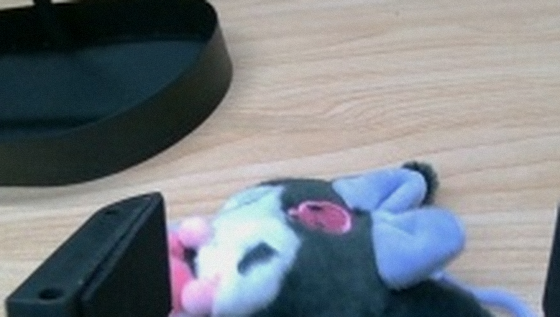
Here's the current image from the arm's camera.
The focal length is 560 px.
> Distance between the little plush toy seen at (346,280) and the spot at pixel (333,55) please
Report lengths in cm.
20.4
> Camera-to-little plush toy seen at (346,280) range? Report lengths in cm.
14.2
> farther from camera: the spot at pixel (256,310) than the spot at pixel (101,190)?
No
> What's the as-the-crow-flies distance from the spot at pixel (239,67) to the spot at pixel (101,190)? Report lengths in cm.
11.3
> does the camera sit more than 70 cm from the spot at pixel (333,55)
No
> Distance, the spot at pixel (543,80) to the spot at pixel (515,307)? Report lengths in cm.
13.2
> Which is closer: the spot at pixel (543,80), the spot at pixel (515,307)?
spot at pixel (515,307)
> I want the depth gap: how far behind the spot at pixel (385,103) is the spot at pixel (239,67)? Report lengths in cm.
6.3
